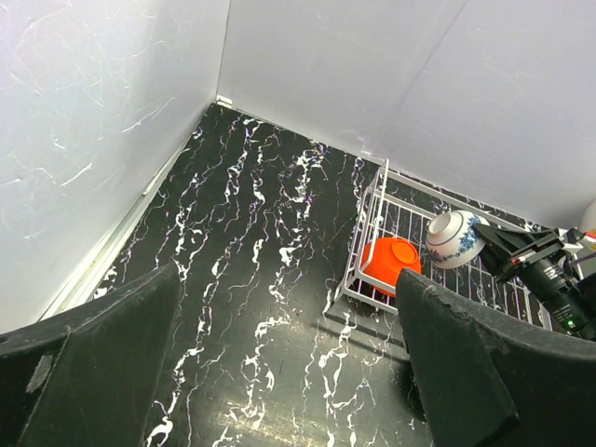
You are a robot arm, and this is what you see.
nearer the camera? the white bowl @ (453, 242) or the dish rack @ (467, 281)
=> The white bowl.
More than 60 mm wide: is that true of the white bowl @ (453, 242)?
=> Yes.
